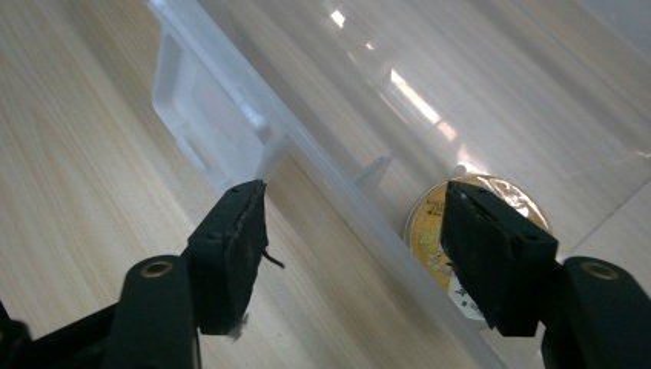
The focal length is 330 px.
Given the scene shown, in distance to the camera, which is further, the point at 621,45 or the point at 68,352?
the point at 621,45

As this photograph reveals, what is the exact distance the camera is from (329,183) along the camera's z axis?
192mm

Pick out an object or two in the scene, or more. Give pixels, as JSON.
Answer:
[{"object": "clear latch", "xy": [203, 116]}, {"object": "round gold disc", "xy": [504, 200]}]

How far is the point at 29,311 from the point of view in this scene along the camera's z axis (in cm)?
18.2

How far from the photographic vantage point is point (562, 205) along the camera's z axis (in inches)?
7.38

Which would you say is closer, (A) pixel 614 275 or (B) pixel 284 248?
(A) pixel 614 275

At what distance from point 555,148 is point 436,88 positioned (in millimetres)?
77

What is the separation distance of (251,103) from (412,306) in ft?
0.447

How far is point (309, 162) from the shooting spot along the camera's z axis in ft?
0.642

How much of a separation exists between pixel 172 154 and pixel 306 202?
0.086m

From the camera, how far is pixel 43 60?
0.706 ft

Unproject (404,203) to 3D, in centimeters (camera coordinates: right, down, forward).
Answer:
(4.6, 1.0, 18.9)

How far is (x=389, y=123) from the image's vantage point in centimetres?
20.0

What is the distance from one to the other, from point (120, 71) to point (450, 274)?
22.8 centimetres

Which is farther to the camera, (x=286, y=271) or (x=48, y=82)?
(x=48, y=82)

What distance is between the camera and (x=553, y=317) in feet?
0.225

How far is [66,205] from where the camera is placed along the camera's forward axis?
0.194m

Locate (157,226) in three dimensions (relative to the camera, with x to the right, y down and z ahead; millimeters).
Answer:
(-95, 24, 190)
